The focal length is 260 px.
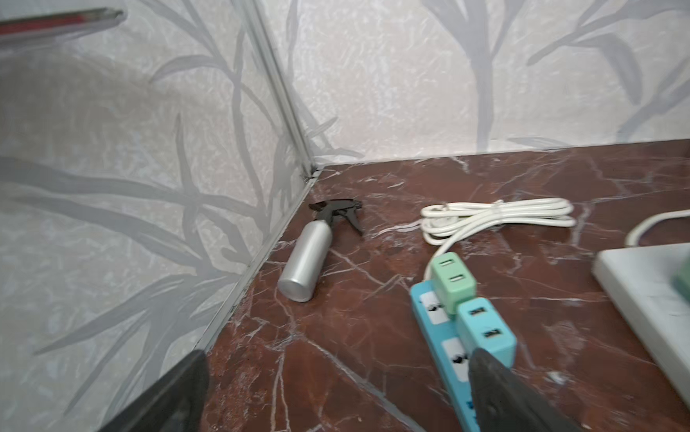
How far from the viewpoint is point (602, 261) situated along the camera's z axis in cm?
26.8

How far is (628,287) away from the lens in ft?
0.793

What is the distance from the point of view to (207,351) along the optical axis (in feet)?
1.108

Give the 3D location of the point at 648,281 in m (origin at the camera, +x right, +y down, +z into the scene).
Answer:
(0.269, 0.054, 0.240)

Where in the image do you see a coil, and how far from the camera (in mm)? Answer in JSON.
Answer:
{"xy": [497, 217], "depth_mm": 343}

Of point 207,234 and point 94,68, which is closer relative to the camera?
point 94,68

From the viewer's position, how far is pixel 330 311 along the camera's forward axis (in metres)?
0.335

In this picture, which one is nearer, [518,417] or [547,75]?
[518,417]

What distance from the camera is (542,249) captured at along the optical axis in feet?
1.061

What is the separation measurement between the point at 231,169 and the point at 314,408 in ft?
1.243

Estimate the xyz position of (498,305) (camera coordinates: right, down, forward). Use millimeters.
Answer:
(165, 90, 288)

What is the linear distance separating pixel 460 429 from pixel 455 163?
394 mm

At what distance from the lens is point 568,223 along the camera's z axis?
324 millimetres

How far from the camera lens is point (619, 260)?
25.9 centimetres

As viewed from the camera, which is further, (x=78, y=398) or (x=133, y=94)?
(x=133, y=94)

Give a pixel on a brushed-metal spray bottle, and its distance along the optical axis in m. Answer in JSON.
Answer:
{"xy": [304, 261], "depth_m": 0.353}

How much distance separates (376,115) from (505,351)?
468mm

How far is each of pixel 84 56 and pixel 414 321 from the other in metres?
0.464

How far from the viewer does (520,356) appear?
0.248 meters

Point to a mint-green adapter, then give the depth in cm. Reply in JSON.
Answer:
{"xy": [452, 280], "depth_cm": 23.8}
